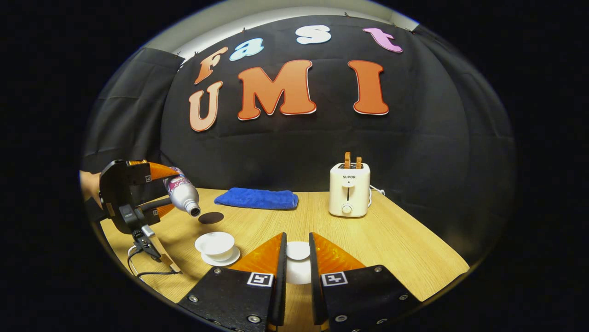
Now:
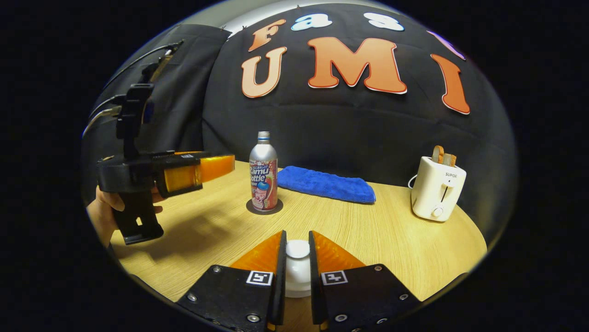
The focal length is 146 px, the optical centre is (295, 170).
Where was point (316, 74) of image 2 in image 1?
[243, 107]
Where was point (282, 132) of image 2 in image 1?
[223, 159]
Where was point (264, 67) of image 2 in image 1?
[206, 101]
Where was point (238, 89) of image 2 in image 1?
[187, 122]
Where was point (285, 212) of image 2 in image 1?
[224, 221]
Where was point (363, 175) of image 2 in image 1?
[294, 187]
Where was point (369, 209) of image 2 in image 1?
[290, 214]
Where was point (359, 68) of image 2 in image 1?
[276, 95]
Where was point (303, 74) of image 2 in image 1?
[235, 106]
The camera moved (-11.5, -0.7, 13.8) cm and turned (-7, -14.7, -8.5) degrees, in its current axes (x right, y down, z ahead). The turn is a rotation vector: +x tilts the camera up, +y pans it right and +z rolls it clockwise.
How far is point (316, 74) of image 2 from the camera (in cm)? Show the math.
In image 1: (243, 107)
Lens distortion: too large to triangulate
Estimated depth ≈ 45.3 cm
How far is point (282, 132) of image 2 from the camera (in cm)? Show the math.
In image 1: (223, 159)
Lens distortion: too large to triangulate
Estimated depth ≈ 61.0 cm
